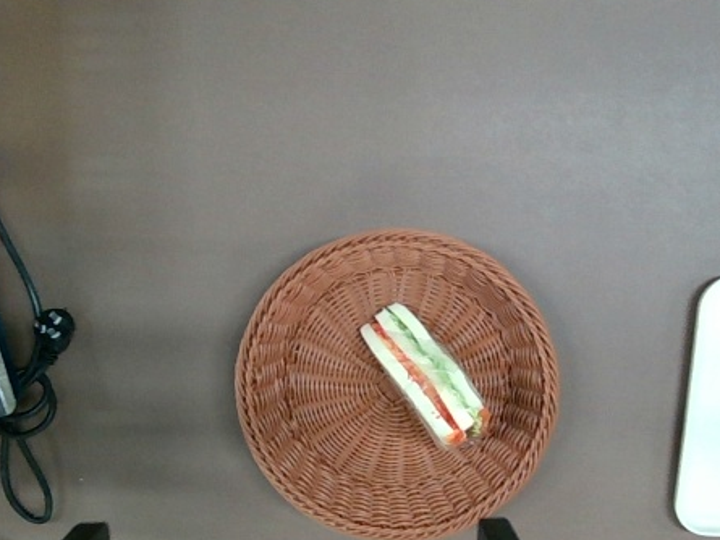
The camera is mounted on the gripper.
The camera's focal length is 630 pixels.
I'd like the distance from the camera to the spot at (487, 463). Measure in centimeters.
I'd say 59.1 centimetres.
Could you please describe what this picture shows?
The picture shows a sandwich lying in a round reddish-brown woven basket on a greyish-brown surface, with a coiled black cable and plug at the left edge and part of a white object with rounded corners at the right edge.
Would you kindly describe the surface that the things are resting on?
They are resting on a plain, smooth, greyish-brown surface.
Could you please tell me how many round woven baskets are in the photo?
There is one round woven basket.
